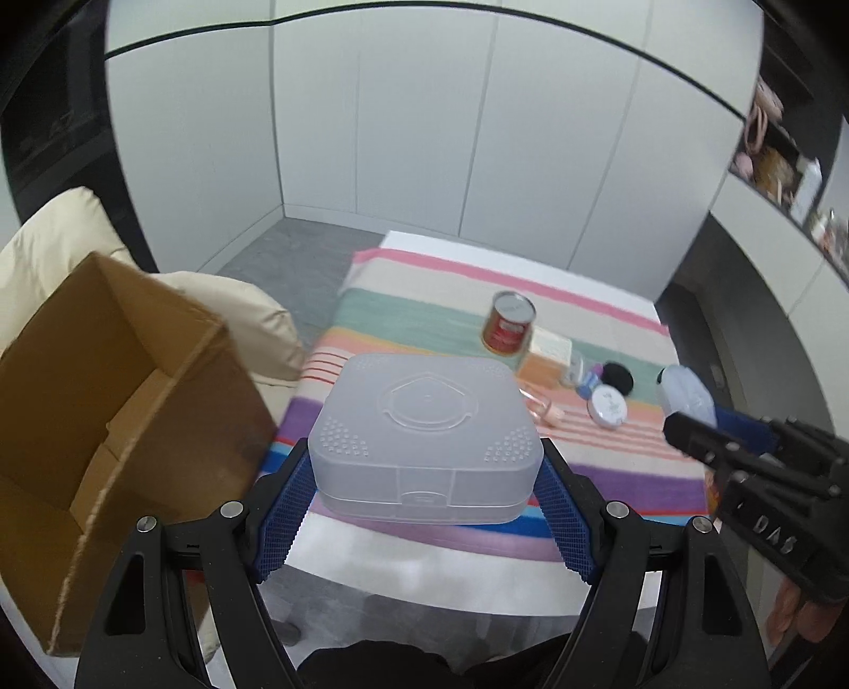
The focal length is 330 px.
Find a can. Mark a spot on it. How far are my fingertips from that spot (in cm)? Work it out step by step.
Where the fingertips would meet: pixel (422, 443), depth ≈ 13.1 cm
Can: pixel (511, 317), depth ≈ 36.8 cm
Forward = object depth − fingertip depth = 36.8 − 13.1 = 23.7 cm
Right of the fingertips ≈ 10.4 cm
Down from the fingertips ≈ -8.3 cm
Distance = √(forward² + right² + down²) = √(23.7² + 10.4² + (-8.3)²) = 27.2 cm
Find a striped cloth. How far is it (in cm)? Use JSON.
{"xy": [399, 300], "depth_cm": 45.2}
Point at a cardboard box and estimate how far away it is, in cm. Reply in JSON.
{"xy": [157, 439], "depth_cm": 14.0}
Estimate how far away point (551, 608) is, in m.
0.224
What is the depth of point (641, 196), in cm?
86.0
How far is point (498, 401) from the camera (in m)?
0.122
